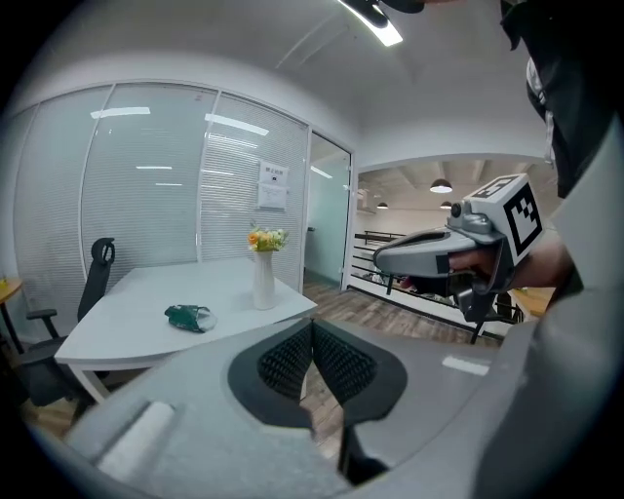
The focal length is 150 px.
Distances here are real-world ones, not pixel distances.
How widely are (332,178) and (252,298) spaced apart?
2.455 metres

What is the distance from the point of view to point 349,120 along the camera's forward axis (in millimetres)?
2011

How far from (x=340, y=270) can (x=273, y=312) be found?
6.904ft

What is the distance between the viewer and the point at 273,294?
22.40 inches

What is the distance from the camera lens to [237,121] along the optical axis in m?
1.068

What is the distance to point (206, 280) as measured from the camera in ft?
2.519

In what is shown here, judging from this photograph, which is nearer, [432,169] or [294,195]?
[294,195]

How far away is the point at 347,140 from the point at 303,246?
6.164ft

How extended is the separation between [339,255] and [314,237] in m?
0.683

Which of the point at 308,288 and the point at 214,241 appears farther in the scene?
the point at 308,288

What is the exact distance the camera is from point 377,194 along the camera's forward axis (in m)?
3.418

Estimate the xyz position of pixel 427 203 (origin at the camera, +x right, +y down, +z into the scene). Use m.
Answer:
(2.631, -1.004, 2.685)

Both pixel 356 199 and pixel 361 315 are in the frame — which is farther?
pixel 356 199

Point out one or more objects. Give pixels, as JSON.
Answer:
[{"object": "table", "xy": [128, 317]}]

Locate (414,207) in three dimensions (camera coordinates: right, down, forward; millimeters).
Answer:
(2397, -935, 2864)

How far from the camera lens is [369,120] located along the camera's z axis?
2.010 metres

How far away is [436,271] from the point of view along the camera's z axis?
0.113 meters

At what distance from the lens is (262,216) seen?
56.11 inches
